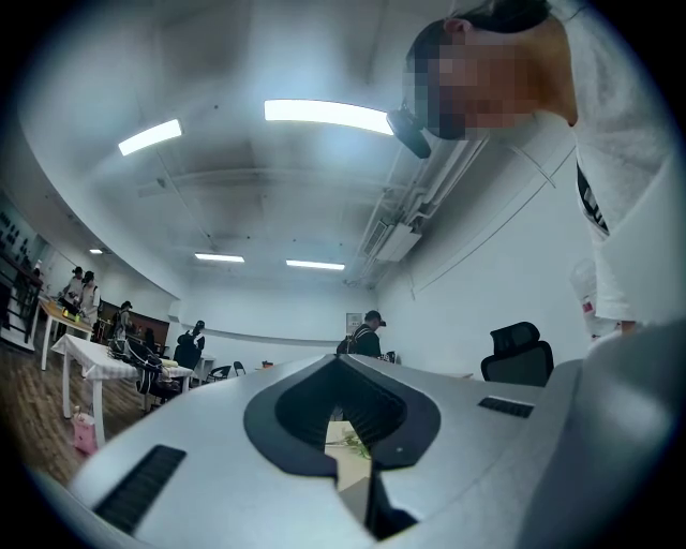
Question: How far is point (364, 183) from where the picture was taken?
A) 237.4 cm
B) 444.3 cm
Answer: A) 237.4 cm

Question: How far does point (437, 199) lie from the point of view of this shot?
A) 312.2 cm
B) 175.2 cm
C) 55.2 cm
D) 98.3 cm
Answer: B) 175.2 cm

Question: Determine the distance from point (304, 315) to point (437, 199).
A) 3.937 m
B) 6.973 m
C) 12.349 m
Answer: A) 3.937 m

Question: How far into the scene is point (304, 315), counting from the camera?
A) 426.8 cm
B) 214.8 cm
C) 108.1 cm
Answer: A) 426.8 cm

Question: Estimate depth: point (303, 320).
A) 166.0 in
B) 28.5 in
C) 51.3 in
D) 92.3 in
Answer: A) 166.0 in

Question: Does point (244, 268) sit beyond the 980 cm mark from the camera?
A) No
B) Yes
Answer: A) No

